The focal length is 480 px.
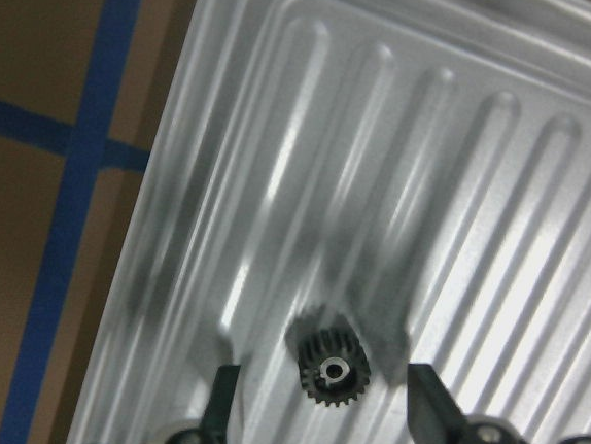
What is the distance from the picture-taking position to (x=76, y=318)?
153 millimetres

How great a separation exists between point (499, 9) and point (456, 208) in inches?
2.28

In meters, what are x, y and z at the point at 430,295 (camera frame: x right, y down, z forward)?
(0.043, 0.023, 0.154)

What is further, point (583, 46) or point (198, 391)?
point (198, 391)

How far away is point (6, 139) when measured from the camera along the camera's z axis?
140mm

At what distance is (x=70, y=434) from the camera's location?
0.16m

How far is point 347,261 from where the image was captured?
15.0 cm

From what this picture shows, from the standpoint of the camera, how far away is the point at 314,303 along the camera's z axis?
0.502 ft

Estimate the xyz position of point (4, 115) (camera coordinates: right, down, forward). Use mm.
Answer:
(-86, -31, 139)

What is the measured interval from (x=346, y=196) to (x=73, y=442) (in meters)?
0.12

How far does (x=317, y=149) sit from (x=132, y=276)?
6.9cm

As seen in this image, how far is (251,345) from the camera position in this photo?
15.6 cm

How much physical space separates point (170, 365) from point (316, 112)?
0.306 ft

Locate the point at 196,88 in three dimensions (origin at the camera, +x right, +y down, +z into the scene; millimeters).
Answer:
(-28, -37, 131)

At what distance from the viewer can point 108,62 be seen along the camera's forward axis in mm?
136

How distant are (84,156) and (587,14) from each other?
0.15 m

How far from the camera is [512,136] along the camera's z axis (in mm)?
143

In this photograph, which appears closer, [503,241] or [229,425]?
[229,425]

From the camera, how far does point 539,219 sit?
149 mm
